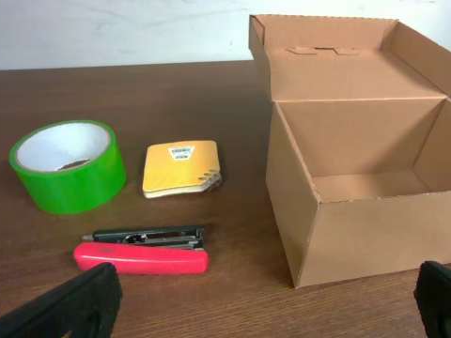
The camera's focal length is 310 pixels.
Prompt: In the direction the fingers point, how far is the yellow spiral notebook near x=182, y=162 ahead of the jaws? Tell me briefly.
Response: 0.232 metres forward.

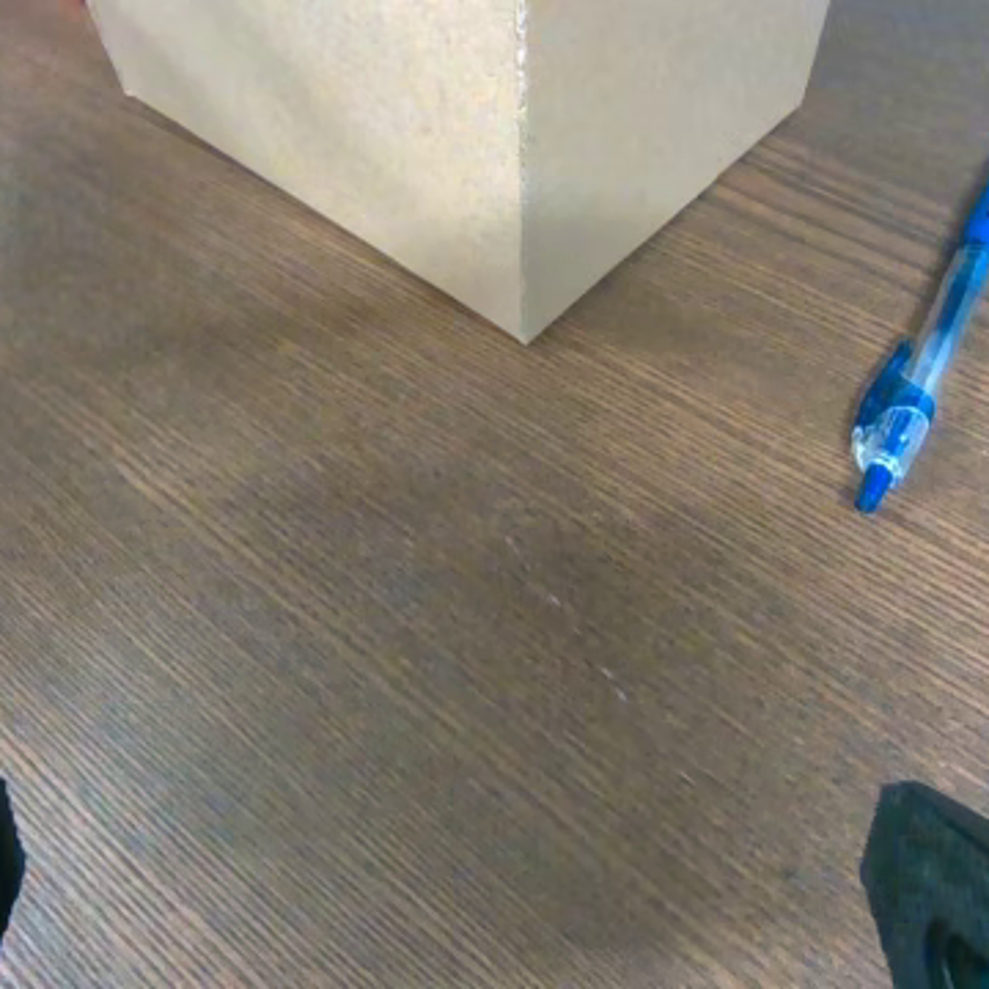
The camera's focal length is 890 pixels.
Prompt: In the direction the fingers point, how far is the pen near x=896, y=413 ahead of the jaws? Tell me briefly.
Response: 0.130 metres forward.

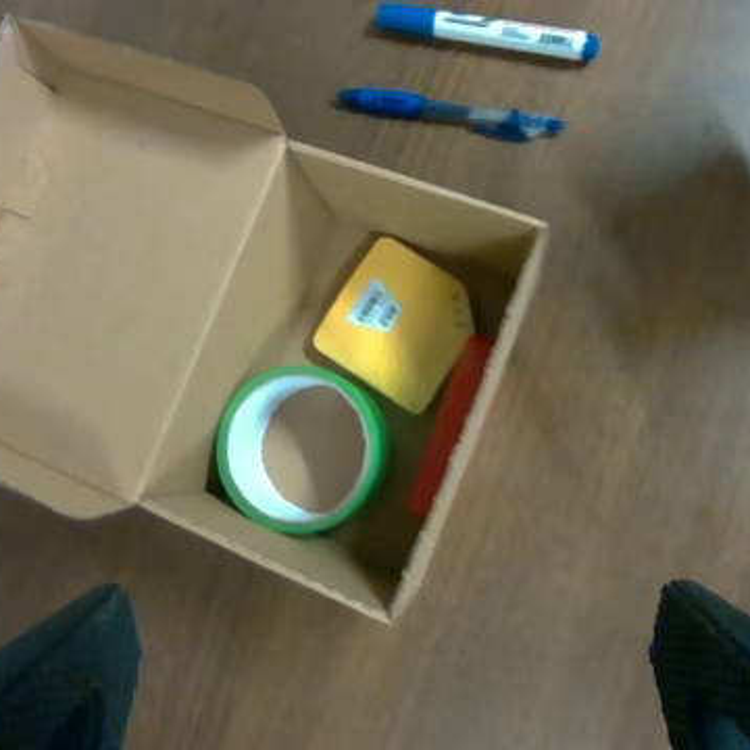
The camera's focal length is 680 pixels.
Prompt: In the direction the fingers point, how far is the green tape roll near x=246, y=417 ahead of the jaws? Tell me briefly.
Response: 0.260 metres forward.

